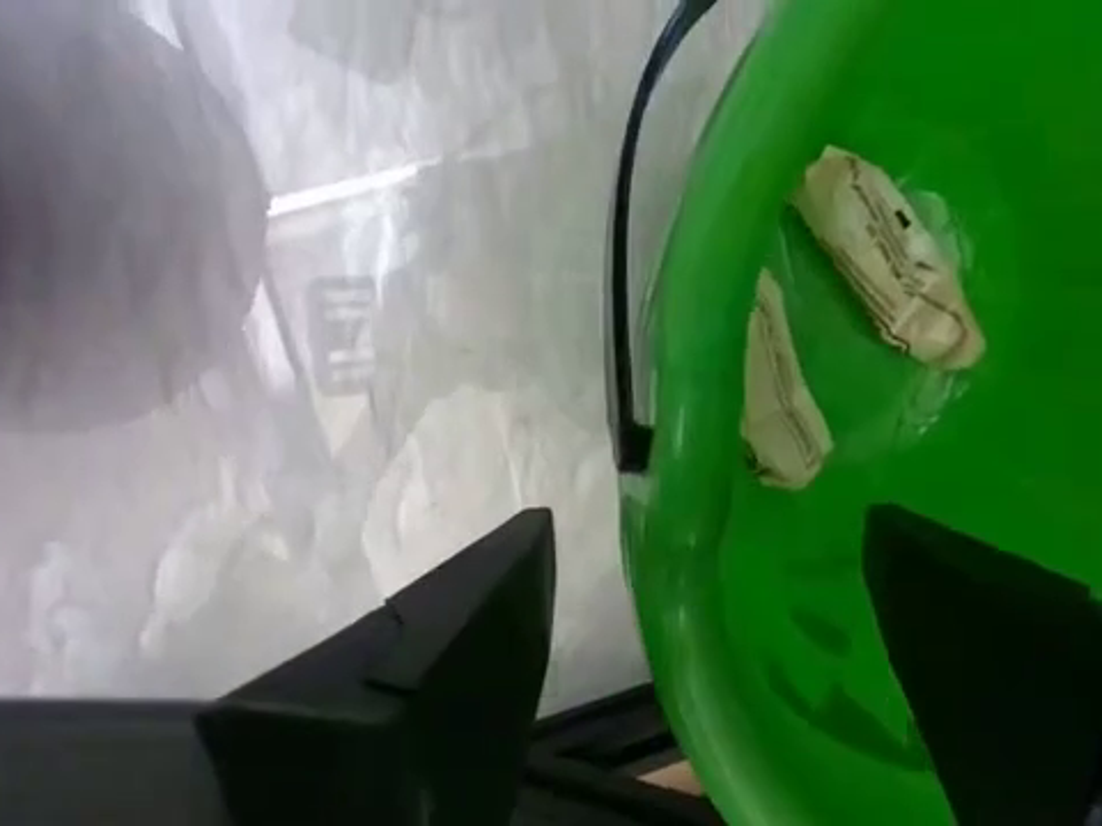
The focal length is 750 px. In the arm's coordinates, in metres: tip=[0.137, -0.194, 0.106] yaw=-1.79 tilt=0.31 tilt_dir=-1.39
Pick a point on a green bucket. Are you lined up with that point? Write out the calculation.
Green bucket: pixel (999, 460)
Where the gripper would land: (564, 402)
Gap right in the picture ≈ 0.107 m
Gap up in the picture ≈ -0.012 m
Picture right, in the arm's axes = (cos(yaw), sin(yaw)) = (cos(-1.79), sin(-1.79)) = (-0.217, -0.976)
Picture up, in the arm's axes = (-sin(yaw), cos(yaw)) = (0.976, -0.217)
Move = gap right × picture right + gap up × picture up = 0.107 × (-0.217, -0.976) + (-0.012) × (0.976, -0.217) = (-0.035, -0.102) m
New position = tip + move = (0.137, -0.194) + (-0.035, -0.102) = (0.102, -0.296) m
Length of the move = √((-0.035)² + (-0.102)²) = 0.108 m
Lined up (within 0.02 m)? 0.108 ≥ 0.02, so no
